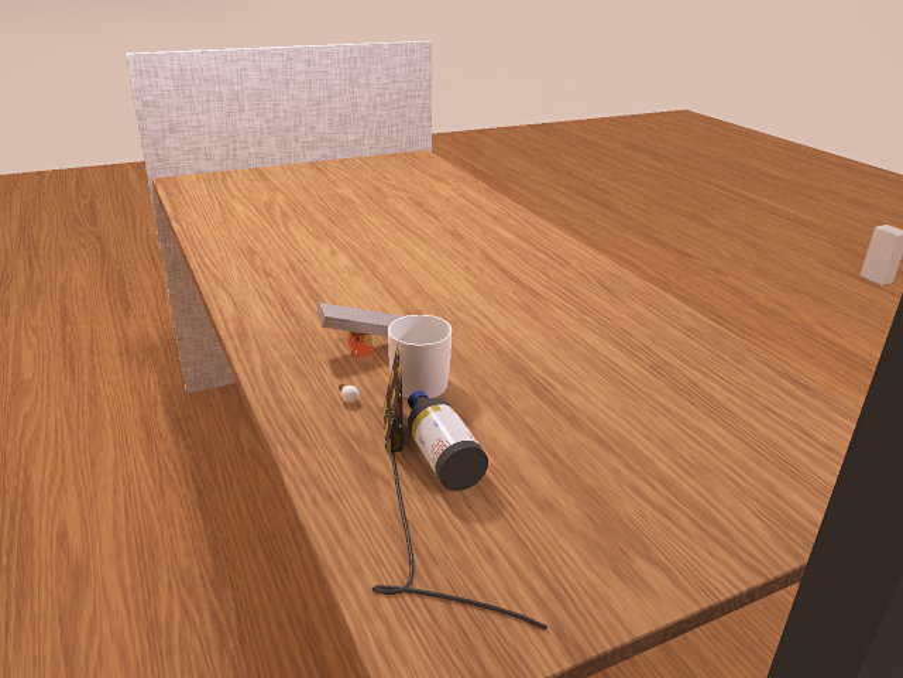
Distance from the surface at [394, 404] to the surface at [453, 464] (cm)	13
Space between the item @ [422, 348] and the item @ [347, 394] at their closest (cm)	6
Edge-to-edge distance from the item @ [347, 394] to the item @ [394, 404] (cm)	4
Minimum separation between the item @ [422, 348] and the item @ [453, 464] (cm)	4
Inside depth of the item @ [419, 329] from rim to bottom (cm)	10
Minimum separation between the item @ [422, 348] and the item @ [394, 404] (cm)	2
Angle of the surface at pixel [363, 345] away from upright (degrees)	0
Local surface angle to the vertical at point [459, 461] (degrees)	0
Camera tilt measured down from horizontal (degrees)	29
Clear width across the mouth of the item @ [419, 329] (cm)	9
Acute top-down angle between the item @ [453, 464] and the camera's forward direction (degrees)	24
